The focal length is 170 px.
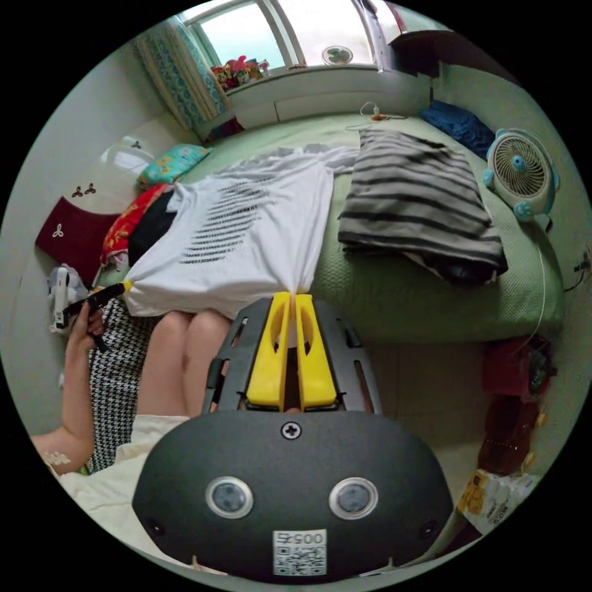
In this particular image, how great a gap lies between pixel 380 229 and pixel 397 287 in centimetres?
9.4

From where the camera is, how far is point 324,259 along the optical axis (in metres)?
0.280

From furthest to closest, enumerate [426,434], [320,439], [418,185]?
[426,434] > [418,185] > [320,439]

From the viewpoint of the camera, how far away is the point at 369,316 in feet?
0.871

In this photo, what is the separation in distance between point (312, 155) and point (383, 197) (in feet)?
1.348

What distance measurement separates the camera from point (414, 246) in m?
0.190

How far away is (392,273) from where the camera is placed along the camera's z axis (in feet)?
0.812

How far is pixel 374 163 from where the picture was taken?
221 millimetres

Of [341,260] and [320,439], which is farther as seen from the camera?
[341,260]

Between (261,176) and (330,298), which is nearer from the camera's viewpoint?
(330,298)

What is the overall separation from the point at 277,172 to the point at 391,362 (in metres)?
0.779

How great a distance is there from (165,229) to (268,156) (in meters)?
0.447

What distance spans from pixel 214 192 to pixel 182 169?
66.4 centimetres

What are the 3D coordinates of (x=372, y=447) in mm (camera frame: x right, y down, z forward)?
(23, 45, 39)

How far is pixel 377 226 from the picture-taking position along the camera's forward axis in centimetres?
21.4

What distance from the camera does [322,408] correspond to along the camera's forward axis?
0.060 meters

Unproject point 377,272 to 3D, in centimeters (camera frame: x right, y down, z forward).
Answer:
(12.3, -4.5, 25.4)

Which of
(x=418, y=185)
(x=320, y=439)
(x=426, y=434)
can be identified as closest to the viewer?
(x=320, y=439)

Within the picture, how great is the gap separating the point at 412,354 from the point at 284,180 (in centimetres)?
75.2

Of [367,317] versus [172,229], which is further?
[172,229]

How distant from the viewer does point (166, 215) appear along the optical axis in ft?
1.547

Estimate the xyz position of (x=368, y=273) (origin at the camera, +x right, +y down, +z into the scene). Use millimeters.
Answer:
(110, -43, 257)

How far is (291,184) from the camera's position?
39.5cm
